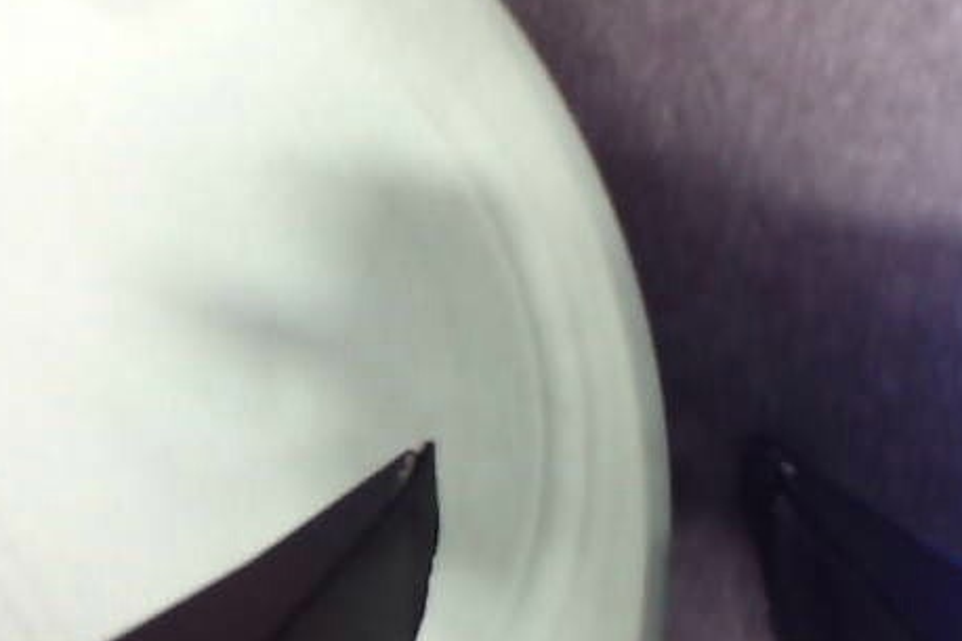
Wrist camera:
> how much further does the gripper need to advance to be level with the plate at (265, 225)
Estimated 3.4 centimetres.
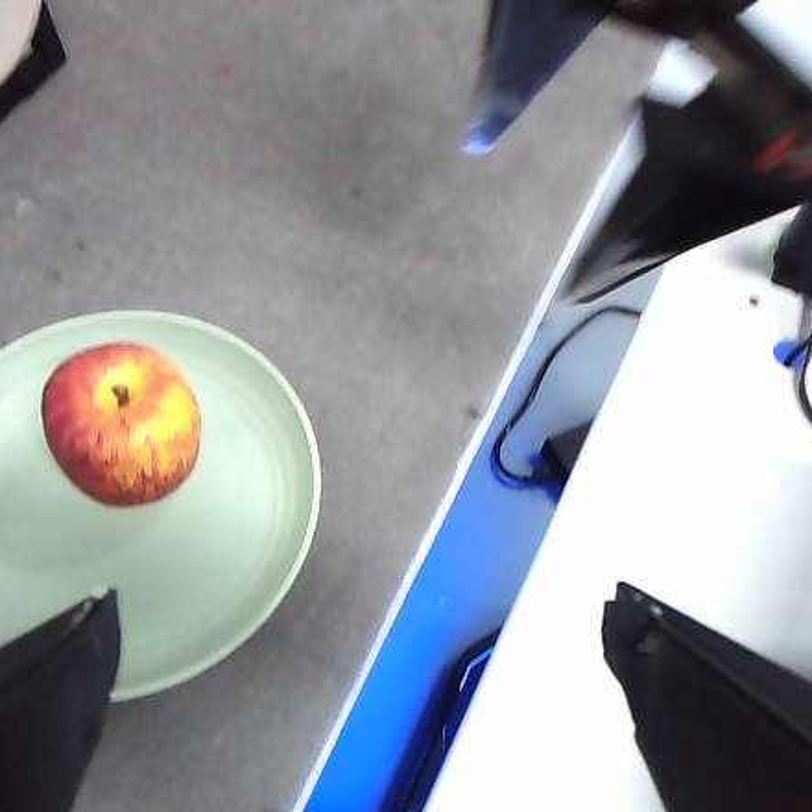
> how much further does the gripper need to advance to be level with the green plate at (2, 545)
Estimated 25.2 centimetres.
